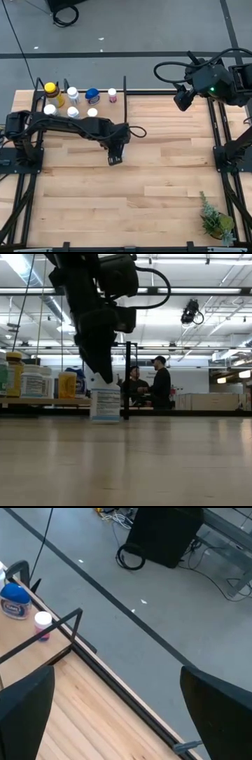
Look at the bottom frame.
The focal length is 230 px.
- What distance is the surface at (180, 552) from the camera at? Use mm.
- 2385 millimetres from the camera.
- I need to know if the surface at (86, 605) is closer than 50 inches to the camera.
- No.
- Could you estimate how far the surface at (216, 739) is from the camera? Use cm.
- Estimated at 8.5 centimetres.
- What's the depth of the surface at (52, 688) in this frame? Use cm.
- 10.0 centimetres or so.
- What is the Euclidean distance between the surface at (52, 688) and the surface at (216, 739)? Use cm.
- Approximately 6.8 centimetres.
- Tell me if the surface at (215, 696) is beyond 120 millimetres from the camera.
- No.
